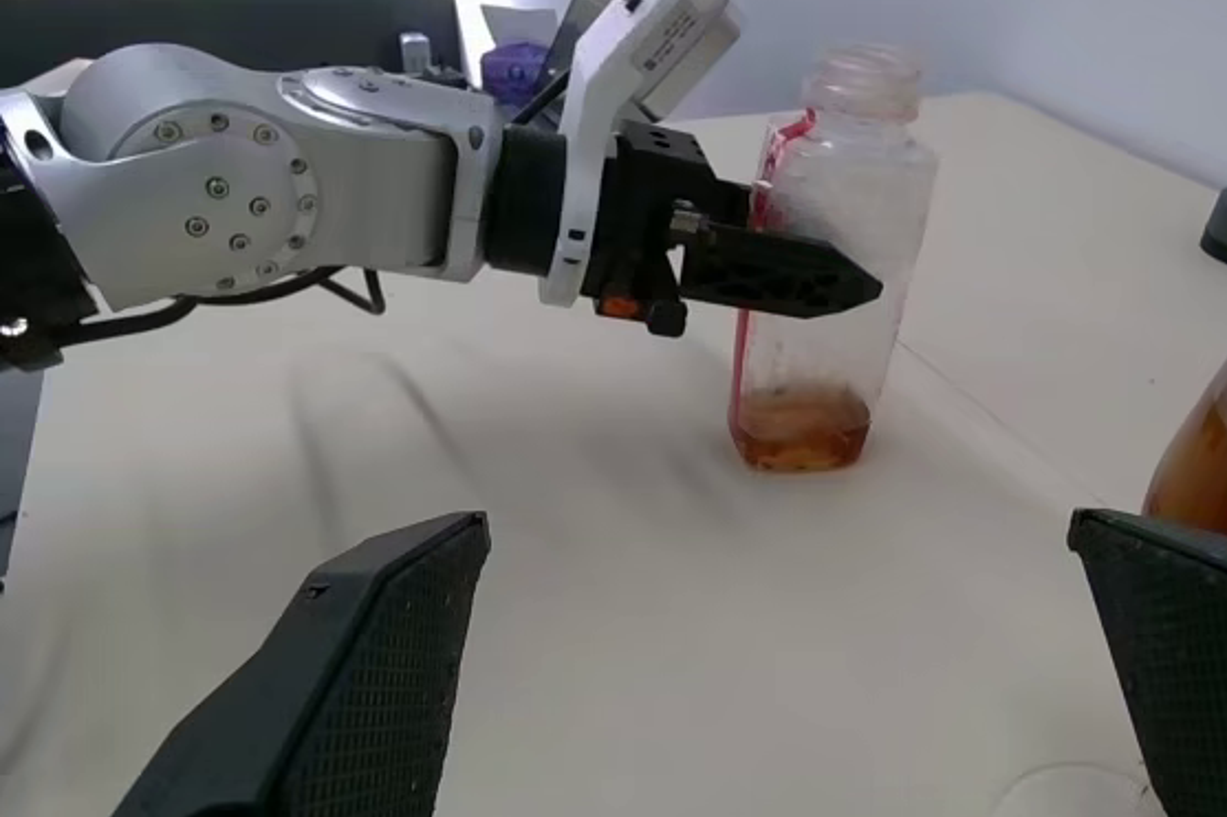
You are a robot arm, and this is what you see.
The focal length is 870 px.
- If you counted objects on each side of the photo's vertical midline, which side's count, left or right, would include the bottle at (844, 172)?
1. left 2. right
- 2.
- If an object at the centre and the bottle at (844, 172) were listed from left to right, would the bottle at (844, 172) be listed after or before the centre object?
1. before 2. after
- 2.
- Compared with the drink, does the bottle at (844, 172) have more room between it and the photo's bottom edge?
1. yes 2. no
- 1.
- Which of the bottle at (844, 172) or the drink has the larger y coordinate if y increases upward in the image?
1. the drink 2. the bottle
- 2.
